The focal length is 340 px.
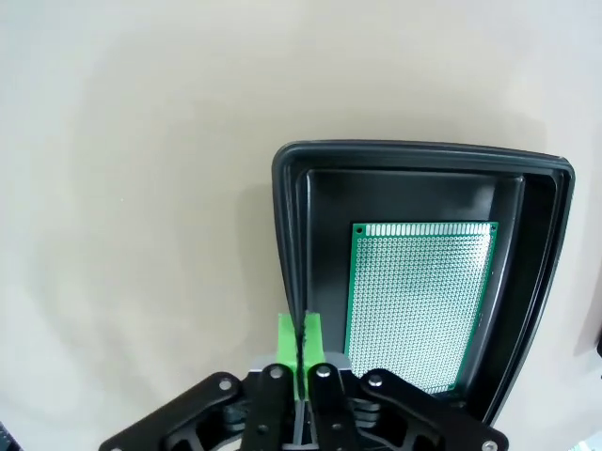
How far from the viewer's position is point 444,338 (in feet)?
0.60

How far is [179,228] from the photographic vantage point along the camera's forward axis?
155mm

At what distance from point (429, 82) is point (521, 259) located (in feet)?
0.32

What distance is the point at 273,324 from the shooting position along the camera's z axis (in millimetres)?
175

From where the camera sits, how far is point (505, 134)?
14.6 cm

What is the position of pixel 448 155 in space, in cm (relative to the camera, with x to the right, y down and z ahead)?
(5.3, -2.7, 11.3)

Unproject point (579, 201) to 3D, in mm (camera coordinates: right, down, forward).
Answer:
(175, -18, 160)

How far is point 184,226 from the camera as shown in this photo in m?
0.15

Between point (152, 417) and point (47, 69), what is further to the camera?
point (47, 69)

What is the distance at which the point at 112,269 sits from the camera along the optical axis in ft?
0.53

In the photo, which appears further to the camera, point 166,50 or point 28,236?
point 28,236

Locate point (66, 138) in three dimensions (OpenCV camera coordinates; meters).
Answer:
(-0.118, -0.046, 0.137)

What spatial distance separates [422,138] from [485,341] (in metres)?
0.13

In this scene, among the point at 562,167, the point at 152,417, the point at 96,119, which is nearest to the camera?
the point at 152,417

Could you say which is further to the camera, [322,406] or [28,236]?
[28,236]

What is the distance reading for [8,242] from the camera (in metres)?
0.15

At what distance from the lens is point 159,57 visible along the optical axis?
0.13m

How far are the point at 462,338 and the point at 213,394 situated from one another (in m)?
0.16

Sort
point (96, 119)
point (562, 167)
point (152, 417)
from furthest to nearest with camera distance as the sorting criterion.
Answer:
point (96, 119) > point (562, 167) > point (152, 417)

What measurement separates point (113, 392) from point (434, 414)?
0.21 meters

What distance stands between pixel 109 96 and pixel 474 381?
268 mm

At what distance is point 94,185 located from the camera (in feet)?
0.48

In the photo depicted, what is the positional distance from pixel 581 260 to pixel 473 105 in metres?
0.14
